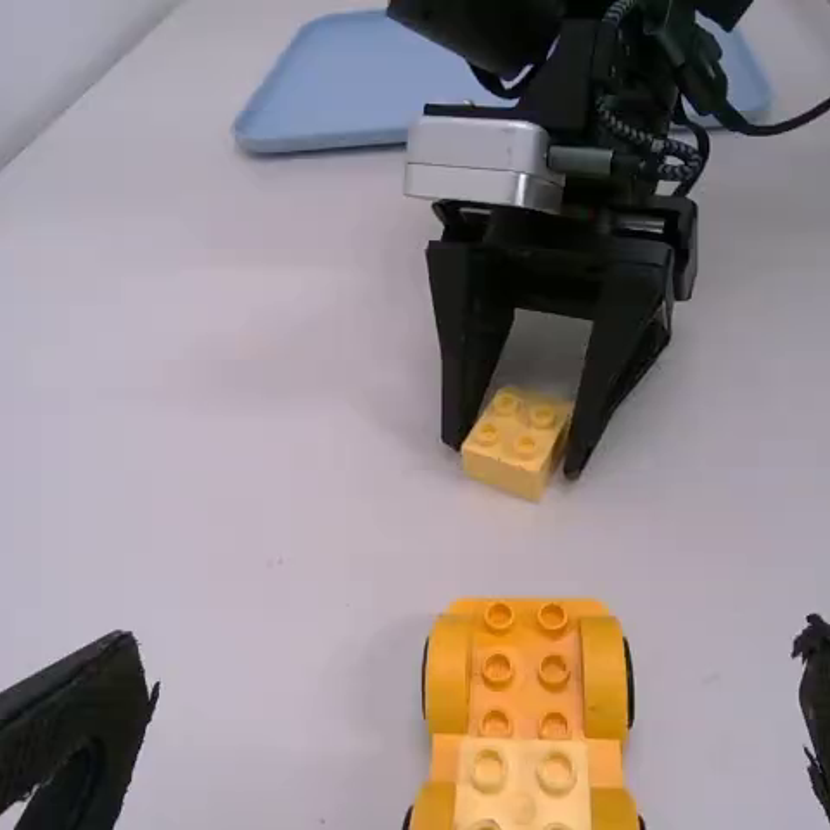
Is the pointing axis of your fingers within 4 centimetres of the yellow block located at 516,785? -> no
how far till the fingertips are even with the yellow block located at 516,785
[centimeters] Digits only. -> 3.6
